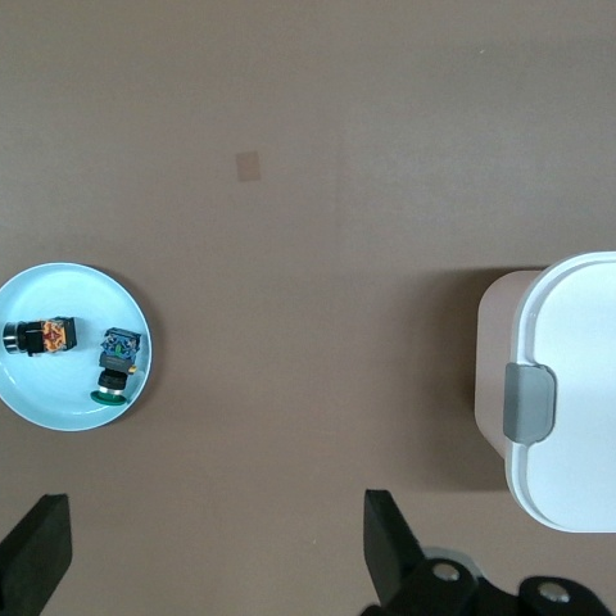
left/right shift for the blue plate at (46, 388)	22.0cm to the left.
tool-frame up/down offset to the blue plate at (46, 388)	5.5cm down.
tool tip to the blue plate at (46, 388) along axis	38.6cm.
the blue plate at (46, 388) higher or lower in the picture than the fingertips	Higher.
